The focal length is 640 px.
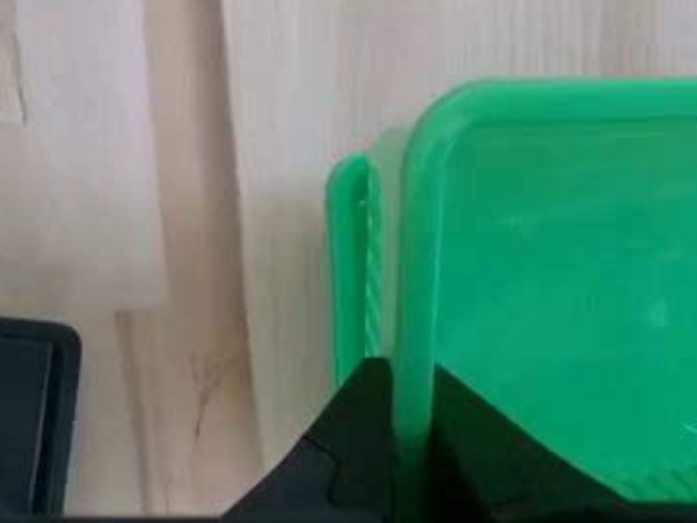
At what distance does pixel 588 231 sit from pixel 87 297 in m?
0.174

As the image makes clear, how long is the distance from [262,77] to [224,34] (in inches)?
0.70

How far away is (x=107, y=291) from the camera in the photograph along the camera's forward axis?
0.236m

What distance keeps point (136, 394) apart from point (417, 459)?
0.606ft

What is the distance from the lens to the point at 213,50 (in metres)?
0.245

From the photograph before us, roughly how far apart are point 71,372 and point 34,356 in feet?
0.172

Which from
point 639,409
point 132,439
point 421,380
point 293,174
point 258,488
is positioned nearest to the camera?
point 258,488

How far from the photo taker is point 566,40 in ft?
0.781

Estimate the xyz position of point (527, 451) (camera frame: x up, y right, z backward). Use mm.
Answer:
(-21, 20, -72)

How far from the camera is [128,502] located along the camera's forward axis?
0.786 ft

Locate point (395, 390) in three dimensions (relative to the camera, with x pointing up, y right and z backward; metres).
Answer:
(-0.017, 0.006, -0.085)

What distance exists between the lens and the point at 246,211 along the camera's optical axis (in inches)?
8.09

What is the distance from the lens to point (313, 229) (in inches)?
8.34

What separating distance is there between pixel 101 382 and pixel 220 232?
7.2 cm

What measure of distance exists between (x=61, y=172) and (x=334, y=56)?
0.108m

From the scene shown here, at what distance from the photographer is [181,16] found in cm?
24.2

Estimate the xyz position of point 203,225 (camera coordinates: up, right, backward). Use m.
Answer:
(0.014, -0.056, -0.246)

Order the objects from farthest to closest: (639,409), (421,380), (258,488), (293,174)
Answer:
(293,174)
(639,409)
(421,380)
(258,488)

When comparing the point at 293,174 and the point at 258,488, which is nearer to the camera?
the point at 258,488

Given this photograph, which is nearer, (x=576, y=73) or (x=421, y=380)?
(x=421, y=380)

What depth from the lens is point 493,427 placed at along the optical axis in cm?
7.8

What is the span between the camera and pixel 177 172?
242 millimetres

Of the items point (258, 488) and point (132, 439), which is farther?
point (132, 439)
